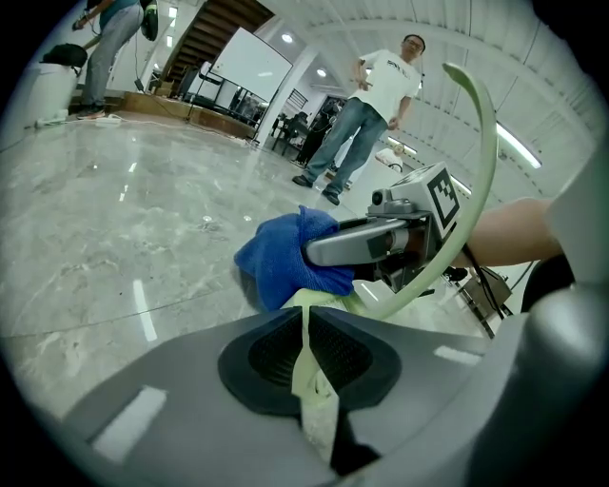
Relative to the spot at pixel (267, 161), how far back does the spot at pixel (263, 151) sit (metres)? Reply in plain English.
That's about 0.51 m.
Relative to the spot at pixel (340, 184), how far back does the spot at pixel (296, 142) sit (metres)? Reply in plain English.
That's about 1.97 m.
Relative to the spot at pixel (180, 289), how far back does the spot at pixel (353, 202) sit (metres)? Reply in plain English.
That's about 1.24 m.
